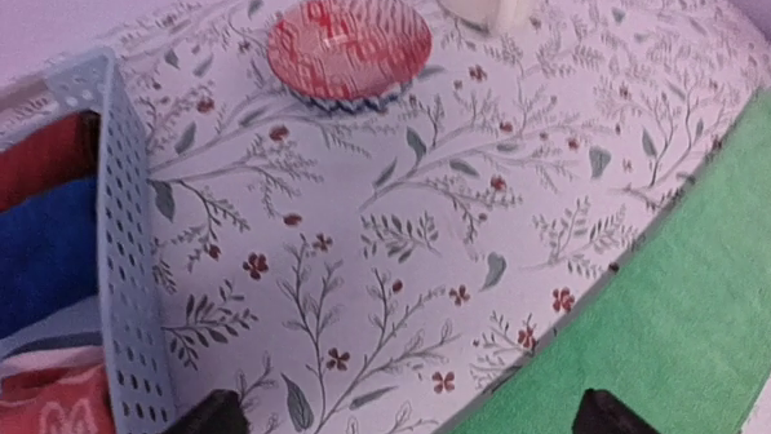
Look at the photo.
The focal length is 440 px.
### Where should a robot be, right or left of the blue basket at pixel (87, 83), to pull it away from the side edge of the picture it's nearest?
right

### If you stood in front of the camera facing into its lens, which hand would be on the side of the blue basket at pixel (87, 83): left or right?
right

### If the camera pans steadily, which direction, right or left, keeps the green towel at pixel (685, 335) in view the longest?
right

